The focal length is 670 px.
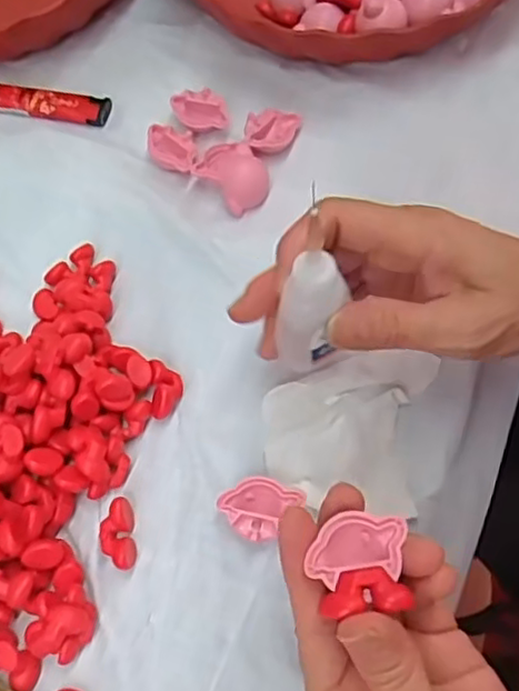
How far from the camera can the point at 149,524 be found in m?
0.314

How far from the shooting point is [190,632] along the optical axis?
0.961ft

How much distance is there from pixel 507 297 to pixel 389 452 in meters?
0.094

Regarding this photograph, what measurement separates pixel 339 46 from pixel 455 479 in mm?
243

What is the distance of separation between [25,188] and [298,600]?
28.0 centimetres

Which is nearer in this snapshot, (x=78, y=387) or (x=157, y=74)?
(x=78, y=387)

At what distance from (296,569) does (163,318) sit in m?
0.163

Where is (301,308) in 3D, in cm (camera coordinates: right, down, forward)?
(1.6, -1.5, 26.5)

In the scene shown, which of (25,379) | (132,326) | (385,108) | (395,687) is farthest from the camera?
(385,108)

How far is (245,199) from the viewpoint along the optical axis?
36.9 cm

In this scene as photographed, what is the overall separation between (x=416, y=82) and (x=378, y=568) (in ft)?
0.976

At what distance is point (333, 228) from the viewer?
27.2 centimetres

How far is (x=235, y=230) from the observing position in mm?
371

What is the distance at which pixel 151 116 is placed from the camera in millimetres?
406

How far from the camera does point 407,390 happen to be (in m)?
0.334

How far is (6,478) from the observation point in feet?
0.969

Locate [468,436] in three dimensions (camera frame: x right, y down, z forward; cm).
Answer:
(9.9, 4.4, 33.0)

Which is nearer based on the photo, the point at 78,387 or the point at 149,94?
the point at 78,387

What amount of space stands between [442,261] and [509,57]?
22.1 centimetres

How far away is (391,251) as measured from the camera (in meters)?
0.276

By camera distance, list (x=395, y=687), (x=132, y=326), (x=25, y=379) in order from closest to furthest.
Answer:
(x=395, y=687)
(x=25, y=379)
(x=132, y=326)

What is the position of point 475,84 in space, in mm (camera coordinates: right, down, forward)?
(127, -155, 408)

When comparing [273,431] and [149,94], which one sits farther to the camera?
[149,94]
